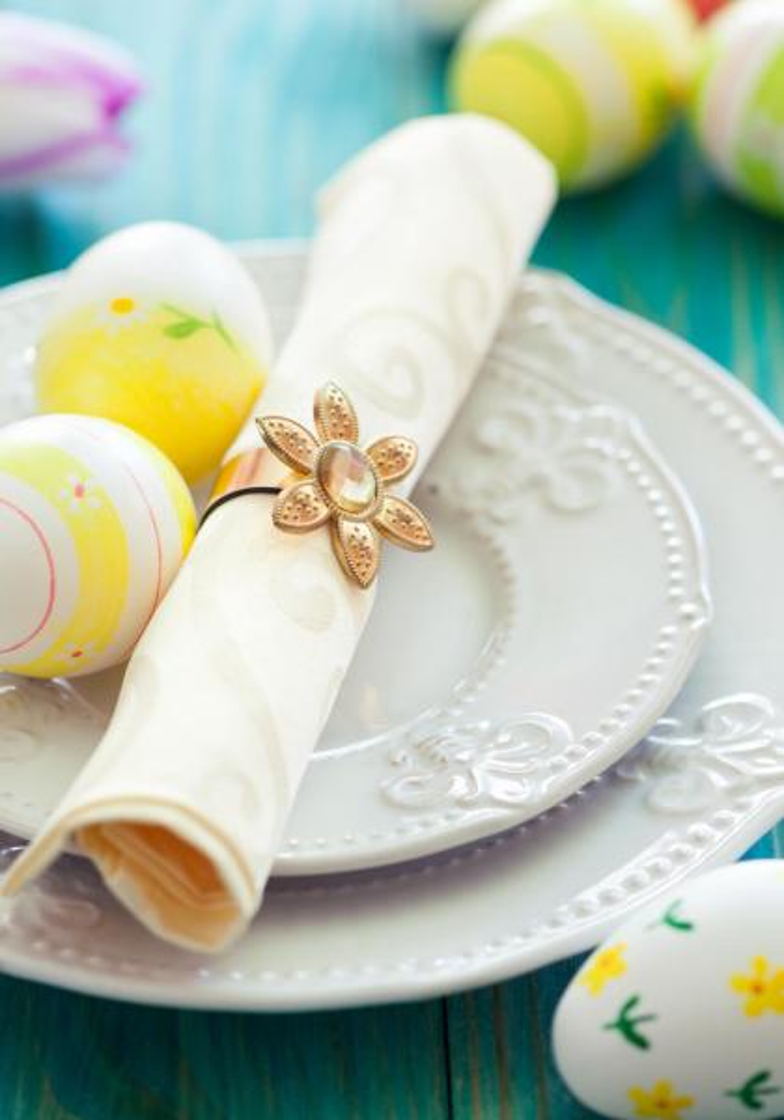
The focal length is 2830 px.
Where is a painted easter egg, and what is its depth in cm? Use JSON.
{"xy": [159, 342], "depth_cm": 58.2}
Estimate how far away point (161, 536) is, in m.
0.546
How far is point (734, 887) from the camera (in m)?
0.493
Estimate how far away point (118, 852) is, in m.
0.502
